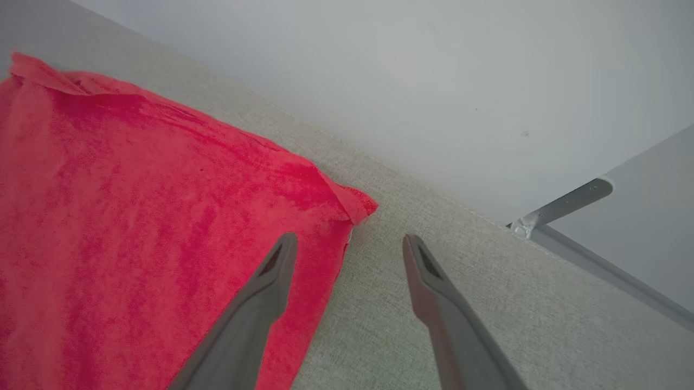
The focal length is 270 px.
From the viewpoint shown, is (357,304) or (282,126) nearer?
(357,304)

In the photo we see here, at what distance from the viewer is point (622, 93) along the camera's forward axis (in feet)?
0.75

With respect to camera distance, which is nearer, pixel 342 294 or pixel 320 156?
pixel 342 294

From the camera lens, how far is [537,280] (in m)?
0.19

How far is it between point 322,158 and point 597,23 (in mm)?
247

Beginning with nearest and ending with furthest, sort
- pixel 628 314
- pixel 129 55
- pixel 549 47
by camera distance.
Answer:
pixel 628 314
pixel 549 47
pixel 129 55

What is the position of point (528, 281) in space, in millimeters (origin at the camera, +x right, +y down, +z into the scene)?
(128, 47, 185)

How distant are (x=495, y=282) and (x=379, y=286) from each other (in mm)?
83

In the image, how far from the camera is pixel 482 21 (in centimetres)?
23.9

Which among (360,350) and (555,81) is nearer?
(360,350)

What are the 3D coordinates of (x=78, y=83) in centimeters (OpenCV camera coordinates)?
(-25.1, -12.4, 23.6)

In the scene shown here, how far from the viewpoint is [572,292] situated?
0.18 m

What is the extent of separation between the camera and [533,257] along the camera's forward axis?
0.646ft

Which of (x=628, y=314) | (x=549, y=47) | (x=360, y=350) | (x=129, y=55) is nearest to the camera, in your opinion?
(x=360, y=350)

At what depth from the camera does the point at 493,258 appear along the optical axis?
0.632ft

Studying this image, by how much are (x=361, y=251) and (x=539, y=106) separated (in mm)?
257

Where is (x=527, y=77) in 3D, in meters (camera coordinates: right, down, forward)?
(0.179, -0.137, 0.258)

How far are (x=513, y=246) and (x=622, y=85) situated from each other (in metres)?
0.18

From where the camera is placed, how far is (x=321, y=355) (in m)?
0.15

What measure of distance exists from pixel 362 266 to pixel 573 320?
0.484 feet

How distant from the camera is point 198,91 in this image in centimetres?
24.4

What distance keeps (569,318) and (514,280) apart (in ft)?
0.14

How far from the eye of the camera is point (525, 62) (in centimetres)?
24.8
